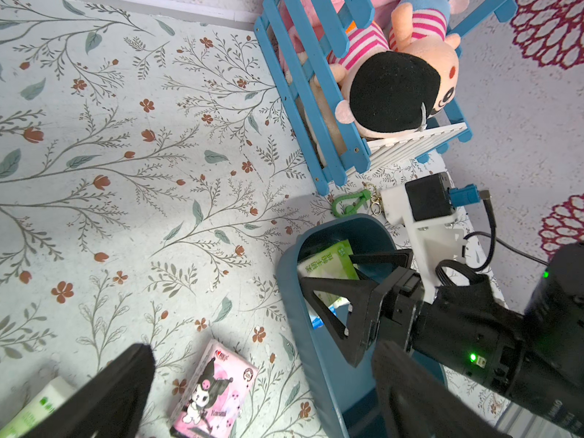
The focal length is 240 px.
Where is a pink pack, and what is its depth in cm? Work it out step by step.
Location: (204, 414)
Edges: (188, 385), (239, 412)
Apparent size = √((239 - 188)² + (412 - 385)²) = 58 px
Physical size ≈ 5.4 cm
Depth = focal length × physical size / apparent size = 240 × 5.4 / 58 = 22.3 cm
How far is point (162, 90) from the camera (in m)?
0.326
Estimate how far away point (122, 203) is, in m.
0.268
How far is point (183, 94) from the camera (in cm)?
33.7
